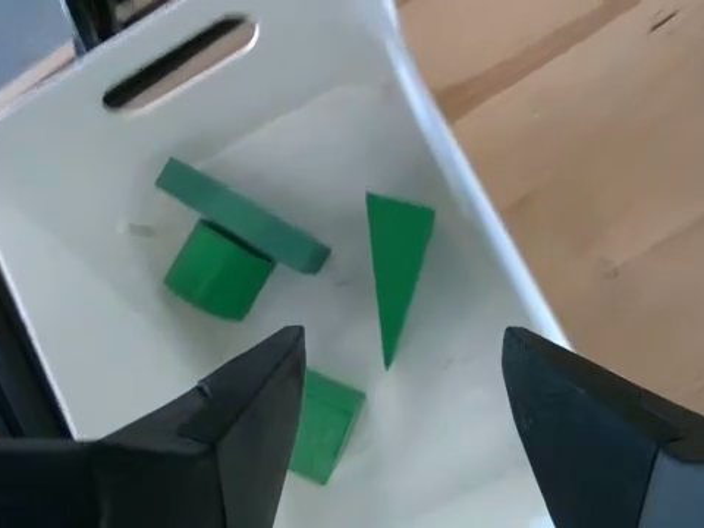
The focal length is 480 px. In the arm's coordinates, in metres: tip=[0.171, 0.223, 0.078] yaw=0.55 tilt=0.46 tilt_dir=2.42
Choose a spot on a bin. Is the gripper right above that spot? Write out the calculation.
Bin: at (44, 163)
Where the gripper would land: (425, 333)
Gap right in the image ≈ -0.122 m
Gap up in the image ≈ 0.057 m
Image right, in the arm's axes = (cos(yaw), sin(yaw)) = (cos(0.55), sin(0.55)) = (0.853, 0.523)
Image up, in the arm's axes = (-sin(yaw), cos(yaw)) = (-0.523, 0.853)
Move = gap right × image right + gap up × image up = -0.122 × (0.853, 0.523) + 0.057 × (-0.523, 0.853) = (-0.134, -0.015) m
New position = tip + move = (0.171, 0.223) + (-0.134, -0.015) = (0.037, 0.208) m
Length of the move = √((-0.134)² + (-0.015)²) = 0.135 m
Lined up (within 0.02 m)? 0.135 ≥ 0.02, so no
